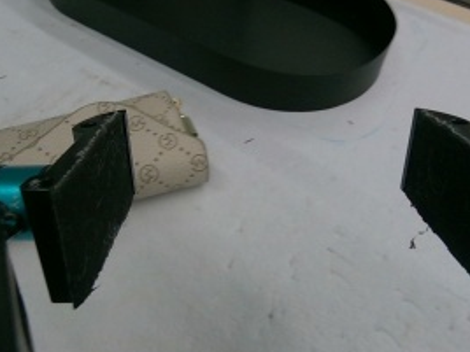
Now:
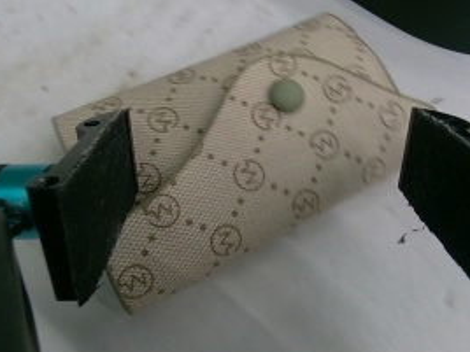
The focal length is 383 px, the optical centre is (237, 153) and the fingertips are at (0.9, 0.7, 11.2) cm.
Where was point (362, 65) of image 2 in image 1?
[164, 115]
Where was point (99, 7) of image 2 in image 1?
[24, 97]
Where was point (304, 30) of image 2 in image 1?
[140, 98]
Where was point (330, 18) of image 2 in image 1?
[162, 92]
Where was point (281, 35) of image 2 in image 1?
[126, 100]
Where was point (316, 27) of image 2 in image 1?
[149, 96]
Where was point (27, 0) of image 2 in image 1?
out of view
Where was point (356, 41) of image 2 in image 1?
[168, 103]
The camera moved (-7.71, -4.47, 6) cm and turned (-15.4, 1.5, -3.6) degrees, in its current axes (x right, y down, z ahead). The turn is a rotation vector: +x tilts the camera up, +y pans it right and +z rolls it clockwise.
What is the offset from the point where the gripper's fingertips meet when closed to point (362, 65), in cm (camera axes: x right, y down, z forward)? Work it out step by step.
Same point in image 1: (164, 115)
Lens distortion: small
Corrected for the turn = (164, 115) rotated by (15.4, -1.5, 3.6) degrees = (154, 0)
Parallax in x = 154 - 362 = -208 px
Pixels from centre = 154 - 237 = -83 px
Depth = (focal length * move right - pixels from centre * move ahead) / parallax = (383 * (-7.71) - (-83) * 6) / (-208) = (-2952.93 - (-498)) / (-208) = -2454.93 / (-208) = 11.8 cm
Right of the camera = (x - centre x) * depth / focal length = (362 - 237) * 11.8 / 383 = 3.9 cm
Down from the camera = (y - centre y) * depth / focal length = (65 - 153) * 11.8 / 383 = -2.7 cm
Offset = (right, down, depth) - fingertips = (3.9, -2.7, 11.8) - (0.9, 0.7, 11.2) = (3.0, -3.4, 0.6) cm
Between the fingers? no
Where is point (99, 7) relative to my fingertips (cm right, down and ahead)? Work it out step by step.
Same point in image 1: (24, 97)
Lens distortion: small
Corrected for the turn = (24, 97) rotated by (15.4, -1.5, 3.6) degrees = (-1, -33)
Parallax in x = -1 - 99 = -100 px
Pixels from centre = -1 - 237 = -238 px
Depth = (focal length * move right - pixels from centre * move ahead) / parallax = (383 * (-7.71) - (-238) * 6) / (-100) = (-2952.93 - (-1428)) / (-100) = -1524.93 / (-100) = 15.2 cm
Right of the camera = (x - centre x) * depth / focal length = (99 - 237) * 15.2 / 383 = -5.5 cm
Down from the camera = (y - centre y) * depth / focal length = (7 - 153) * 15.2 / 383 = -5.8 cm
Offset = (right, down, depth) - fingertips = (-5.5, -5.8, 15.2) - (0.9, 0.7, 11.2) = (-6.4, -6.5, 4.0) cm
Between the fingers? no
